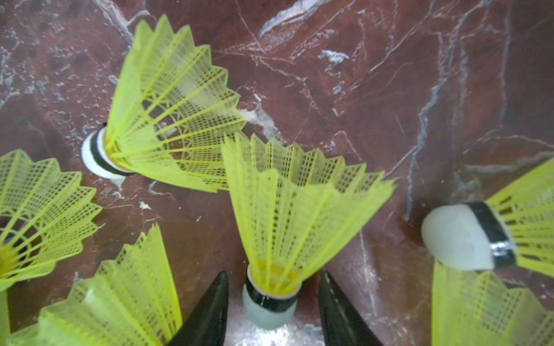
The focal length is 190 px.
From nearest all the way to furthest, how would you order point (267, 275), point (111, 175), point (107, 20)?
point (267, 275), point (111, 175), point (107, 20)

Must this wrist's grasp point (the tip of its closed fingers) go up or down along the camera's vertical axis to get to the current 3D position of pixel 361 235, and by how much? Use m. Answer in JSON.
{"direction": "up", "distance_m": 0.018}

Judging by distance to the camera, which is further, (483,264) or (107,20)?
(107,20)

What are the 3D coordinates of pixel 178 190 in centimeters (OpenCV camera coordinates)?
(-5.5, 1.1, 11.4)

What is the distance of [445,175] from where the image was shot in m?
0.102

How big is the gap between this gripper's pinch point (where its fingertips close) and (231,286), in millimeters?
28

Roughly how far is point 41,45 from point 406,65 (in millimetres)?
230

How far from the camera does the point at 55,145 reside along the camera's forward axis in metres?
0.123

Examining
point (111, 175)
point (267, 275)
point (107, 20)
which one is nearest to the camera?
point (267, 275)

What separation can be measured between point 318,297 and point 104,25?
0.653 ft

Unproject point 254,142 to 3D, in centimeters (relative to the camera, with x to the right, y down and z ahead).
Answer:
(-1.0, -1.5, 11.0)

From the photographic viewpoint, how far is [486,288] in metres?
0.095

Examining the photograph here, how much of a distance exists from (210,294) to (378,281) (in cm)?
8.4

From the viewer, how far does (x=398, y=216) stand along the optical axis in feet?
0.336

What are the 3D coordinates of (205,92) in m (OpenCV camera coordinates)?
(-0.040, -0.044, 0.116)

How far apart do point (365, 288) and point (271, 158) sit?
0.266 ft

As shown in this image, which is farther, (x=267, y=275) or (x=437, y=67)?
(x=437, y=67)

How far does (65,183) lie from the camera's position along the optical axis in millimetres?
117

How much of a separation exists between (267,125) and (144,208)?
0.086 m

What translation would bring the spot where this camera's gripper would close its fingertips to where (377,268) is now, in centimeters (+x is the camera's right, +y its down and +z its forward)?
(5.5, -0.3, 0.6)

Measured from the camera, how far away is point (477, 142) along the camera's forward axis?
0.101m

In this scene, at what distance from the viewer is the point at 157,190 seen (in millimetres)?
115

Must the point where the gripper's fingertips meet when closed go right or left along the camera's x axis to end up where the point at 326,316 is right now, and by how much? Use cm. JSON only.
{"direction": "right", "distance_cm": 2.2}

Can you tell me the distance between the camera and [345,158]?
0.107 metres

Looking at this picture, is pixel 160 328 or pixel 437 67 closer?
pixel 160 328

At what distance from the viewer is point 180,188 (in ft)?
0.375

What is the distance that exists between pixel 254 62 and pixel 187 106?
0.047 meters
